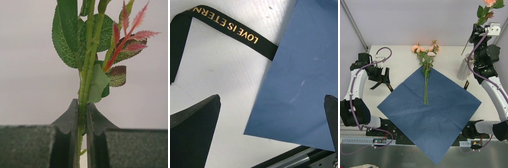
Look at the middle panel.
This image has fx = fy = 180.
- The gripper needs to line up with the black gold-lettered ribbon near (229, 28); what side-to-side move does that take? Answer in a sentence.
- Measured left/right from the fingertips, the black gold-lettered ribbon near (229, 28) sits 6.8 cm left.
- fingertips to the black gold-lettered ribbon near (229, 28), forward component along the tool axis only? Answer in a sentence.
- The gripper's remaining advance to be level with the black gold-lettered ribbon near (229, 28) is 12.5 cm.
